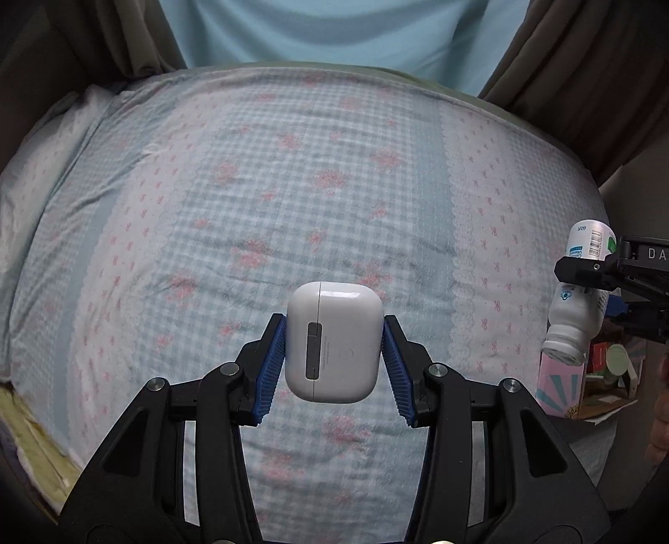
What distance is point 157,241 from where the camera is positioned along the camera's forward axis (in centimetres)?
32.9

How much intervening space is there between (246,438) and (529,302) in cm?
44.9

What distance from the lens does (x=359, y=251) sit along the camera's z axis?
341mm

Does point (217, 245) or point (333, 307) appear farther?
point (217, 245)

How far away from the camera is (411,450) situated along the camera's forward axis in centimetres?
24.7

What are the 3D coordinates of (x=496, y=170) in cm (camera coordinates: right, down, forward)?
(31.9, -17.1, 41.6)

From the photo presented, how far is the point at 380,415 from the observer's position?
0.27 metres

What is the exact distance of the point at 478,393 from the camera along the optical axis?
67 millimetres

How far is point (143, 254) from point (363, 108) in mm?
473

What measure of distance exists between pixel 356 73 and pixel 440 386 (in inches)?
23.76

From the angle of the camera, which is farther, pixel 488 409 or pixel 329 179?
pixel 329 179

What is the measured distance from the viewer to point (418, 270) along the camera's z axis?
337 millimetres

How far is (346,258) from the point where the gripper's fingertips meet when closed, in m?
0.21

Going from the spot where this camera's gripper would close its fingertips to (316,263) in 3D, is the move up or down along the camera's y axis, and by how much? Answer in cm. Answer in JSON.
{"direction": "up", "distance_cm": 2.7}

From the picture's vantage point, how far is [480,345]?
30.4cm

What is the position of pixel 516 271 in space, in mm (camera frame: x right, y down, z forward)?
(293, 23, 341)

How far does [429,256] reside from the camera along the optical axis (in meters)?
0.34

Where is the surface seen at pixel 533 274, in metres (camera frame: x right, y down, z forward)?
(0.334, 0.029, 0.340)

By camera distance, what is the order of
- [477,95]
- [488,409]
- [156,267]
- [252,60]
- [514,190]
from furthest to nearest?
[252,60] → [477,95] → [514,190] → [156,267] → [488,409]

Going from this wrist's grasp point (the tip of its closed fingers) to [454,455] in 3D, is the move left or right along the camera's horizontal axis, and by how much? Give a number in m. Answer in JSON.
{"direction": "right", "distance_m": 0.029}

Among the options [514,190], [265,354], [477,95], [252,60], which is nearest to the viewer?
[265,354]

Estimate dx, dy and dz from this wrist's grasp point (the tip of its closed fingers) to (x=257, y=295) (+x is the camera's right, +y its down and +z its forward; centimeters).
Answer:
(-9.7, 1.3, 18.3)

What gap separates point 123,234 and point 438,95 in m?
0.69

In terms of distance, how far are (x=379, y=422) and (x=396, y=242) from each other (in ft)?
0.78

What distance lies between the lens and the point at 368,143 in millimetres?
412

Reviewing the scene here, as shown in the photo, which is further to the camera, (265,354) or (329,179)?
(329,179)

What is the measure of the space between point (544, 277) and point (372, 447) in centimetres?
38.4
